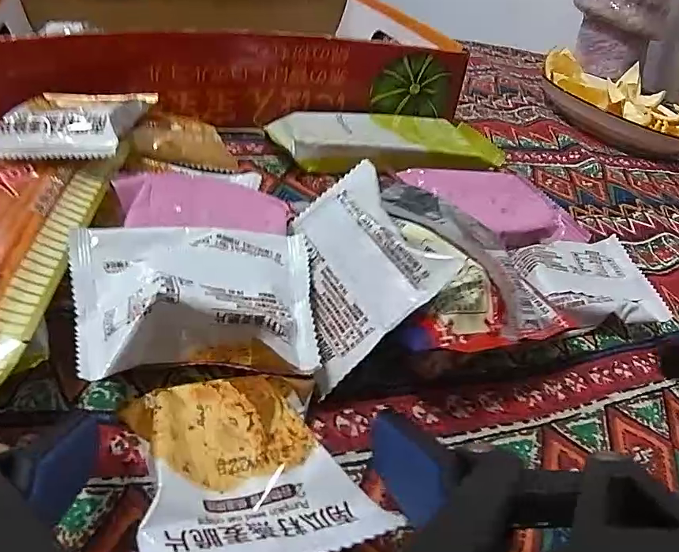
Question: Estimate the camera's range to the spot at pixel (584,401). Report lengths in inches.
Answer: 8.6

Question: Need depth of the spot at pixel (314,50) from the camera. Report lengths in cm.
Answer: 33.5

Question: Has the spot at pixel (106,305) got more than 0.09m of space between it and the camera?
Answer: yes

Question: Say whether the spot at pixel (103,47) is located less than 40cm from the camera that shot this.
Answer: yes

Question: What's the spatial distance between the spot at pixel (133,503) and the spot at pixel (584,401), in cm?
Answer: 17.1

